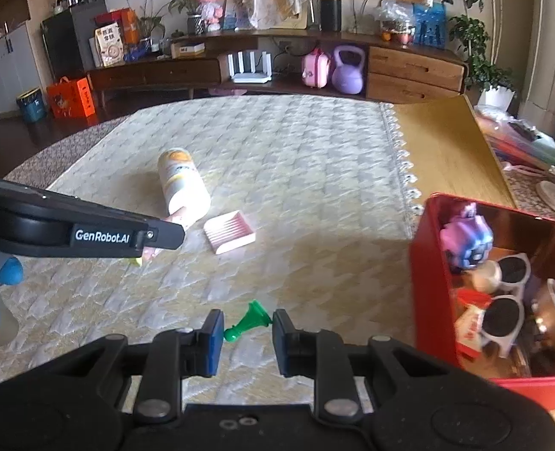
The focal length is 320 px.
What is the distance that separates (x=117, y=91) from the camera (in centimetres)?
214.9

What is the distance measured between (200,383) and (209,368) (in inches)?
5.22

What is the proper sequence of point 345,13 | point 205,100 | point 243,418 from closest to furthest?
point 243,418
point 205,100
point 345,13

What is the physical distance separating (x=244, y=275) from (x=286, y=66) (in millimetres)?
1893

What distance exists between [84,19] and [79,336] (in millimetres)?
2566

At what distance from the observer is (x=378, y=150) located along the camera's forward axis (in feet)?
1.496

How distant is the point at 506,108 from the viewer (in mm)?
1305

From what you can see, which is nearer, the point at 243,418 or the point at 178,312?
the point at 243,418

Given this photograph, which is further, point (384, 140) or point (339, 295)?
point (384, 140)

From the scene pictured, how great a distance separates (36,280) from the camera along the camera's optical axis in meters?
0.271

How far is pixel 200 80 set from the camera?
177.6 cm

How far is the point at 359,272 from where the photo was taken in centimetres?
28.2

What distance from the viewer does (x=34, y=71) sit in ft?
6.627

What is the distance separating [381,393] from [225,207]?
0.997 ft

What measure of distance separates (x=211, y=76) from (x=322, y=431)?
1.970 meters

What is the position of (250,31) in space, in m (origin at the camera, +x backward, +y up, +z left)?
(-1.633, 1.151, 0.133)

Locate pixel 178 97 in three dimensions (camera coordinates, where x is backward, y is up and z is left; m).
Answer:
(-1.965, 0.876, 0.650)

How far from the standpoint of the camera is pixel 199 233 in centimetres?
32.2

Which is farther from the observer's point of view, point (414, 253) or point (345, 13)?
point (345, 13)

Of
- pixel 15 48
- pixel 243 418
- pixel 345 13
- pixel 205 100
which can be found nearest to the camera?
pixel 243 418

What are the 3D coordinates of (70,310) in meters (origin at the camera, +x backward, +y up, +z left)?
(-0.245, -0.078, 0.193)

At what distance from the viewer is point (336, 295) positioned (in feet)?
0.865

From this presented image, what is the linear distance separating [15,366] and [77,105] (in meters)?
2.430
